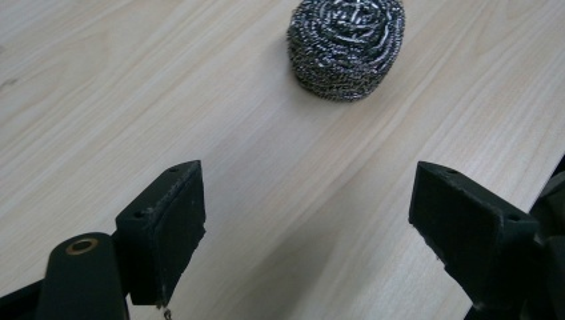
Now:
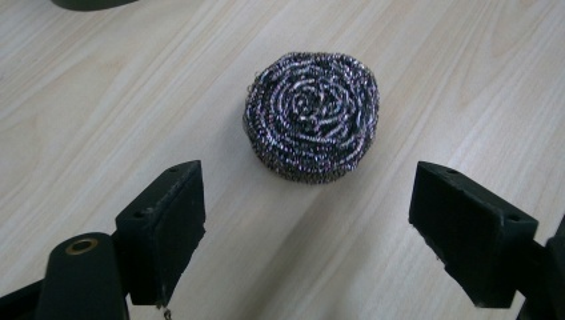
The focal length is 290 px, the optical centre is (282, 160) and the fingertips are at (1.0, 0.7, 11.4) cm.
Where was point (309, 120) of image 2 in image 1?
[346, 24]
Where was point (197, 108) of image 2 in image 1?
[245, 36]
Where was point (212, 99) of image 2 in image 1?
[258, 29]
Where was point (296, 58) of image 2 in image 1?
out of view
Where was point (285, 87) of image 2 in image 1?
[327, 2]
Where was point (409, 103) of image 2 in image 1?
[429, 48]
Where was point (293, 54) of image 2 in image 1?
out of view
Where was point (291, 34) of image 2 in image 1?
out of view
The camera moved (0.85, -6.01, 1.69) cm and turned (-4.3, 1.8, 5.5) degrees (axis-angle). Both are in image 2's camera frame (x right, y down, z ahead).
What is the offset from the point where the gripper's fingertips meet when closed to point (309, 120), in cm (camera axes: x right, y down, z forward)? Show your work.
Match in image 1: (346, 24)
Lens distortion: small
With the camera's turn undone = (346, 24) rotated by (4.3, -1.8, -5.5) degrees = (324, -8)
Parallax in y = -8 − 120 = -128 px
Pixels from centre = -8 − 160 = -168 px
Depth = (focal length × move down − pixels from centre × move ahead) / parallax = (290 × (-6.01) − (-168) × 1.69) / (-128) = (-1742.9 − (-283.92)) / (-128) = -1458.98 / (-128) = 11.4 cm
Right of the camera = (x − centre x) × depth / focal length = (309 − 282) × 11.4 / 290 = 1.1 cm
Down from the camera = (y − centre y) × depth / focal length = (120 − 160) × 11.4 / 290 = -1.6 cm
Offset = (right, down, depth) − fingertips = (1.1, -1.6, 11.4) − (1.0, 0.7, 11.4) = (0.1, -2.3, 0.0) cm
Would the fingertips close on that exact spot? no
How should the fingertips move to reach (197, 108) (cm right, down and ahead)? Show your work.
Match in image 1: (245, 36)
Lens distortion: small
With the camera's turn undone = (245, 36) rotated by (4.3, -1.8, -5.5) degrees = (221, 13)
Parallax in y = 13 − 108 = -95 px
Pixels from centre = 13 − 160 = -147 px
Depth = (focal length × move down − pixels from centre × move ahead) / parallax = (290 × (-6.01) − (-147) × 1.69) / (-95) = (-1742.9 − (-248.43)) / (-95) = -1494.47 / (-95) = 15.7 cm
Right of the camera = (x − centre x) × depth / focal length = (197 − 282) × 15.7 / 290 = -4.6 cm
Down from the camera = (y − centre y) × depth / focal length = (108 − 160) × 15.7 / 290 = -2.8 cm
Offset = (right, down, depth) − fingertips = (-4.6, -2.8, 15.7) − (1.0, 0.7, 11.4) = (-5.6, -3.5, 4.3) cm
Would the fingertips close on that exact spot? no
